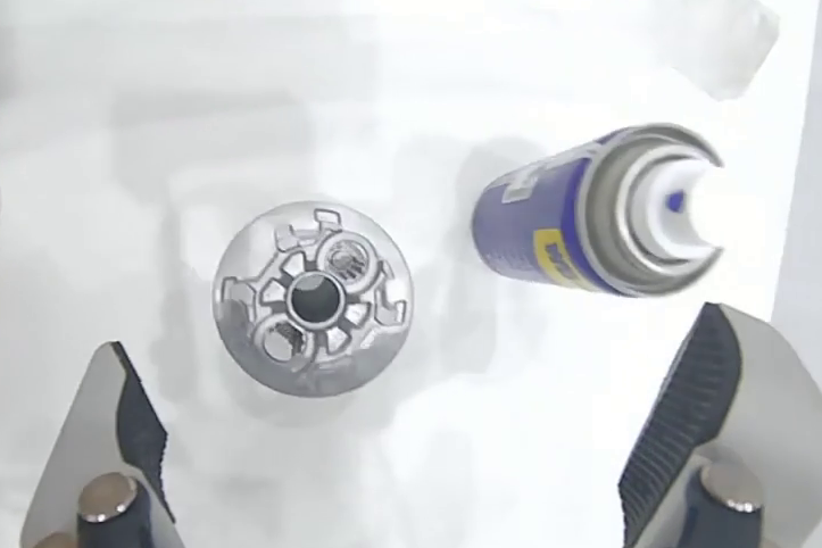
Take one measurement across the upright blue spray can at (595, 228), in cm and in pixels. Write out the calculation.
Physical size: about 3.9 cm
Edges: (595, 140), (596, 292)
Apparent size = sqrt((596 - 595)^2 + (292 - 140)^2) = 152 px
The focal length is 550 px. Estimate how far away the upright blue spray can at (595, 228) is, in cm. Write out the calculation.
Distance from the camera = focal length * physical size / apparent size = 550 * 3.9 / 152 = 14.1 cm
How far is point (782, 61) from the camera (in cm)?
24.1
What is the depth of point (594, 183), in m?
0.133
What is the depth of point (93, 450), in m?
0.088
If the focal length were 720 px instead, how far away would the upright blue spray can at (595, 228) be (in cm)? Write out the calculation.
Distance from the camera = focal length * physical size / apparent size = 720 * 3.9 / 152 = 18.5 cm
